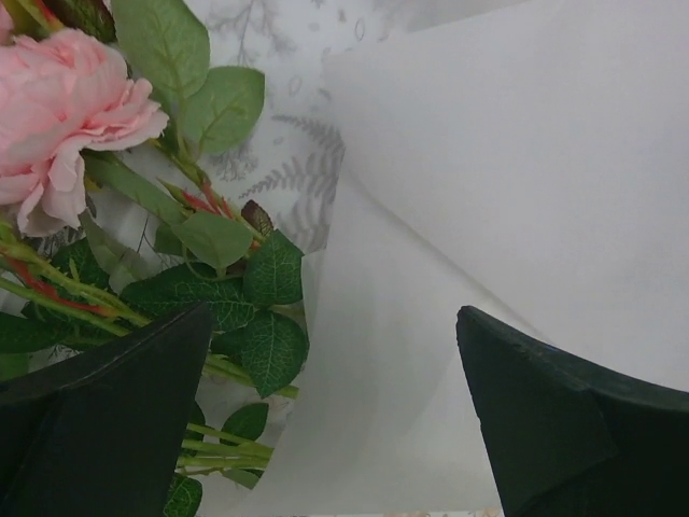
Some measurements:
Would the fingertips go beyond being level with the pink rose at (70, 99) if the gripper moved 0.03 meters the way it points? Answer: no
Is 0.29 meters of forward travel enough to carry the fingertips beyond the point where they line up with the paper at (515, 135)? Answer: yes
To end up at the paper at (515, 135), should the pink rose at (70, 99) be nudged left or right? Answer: right
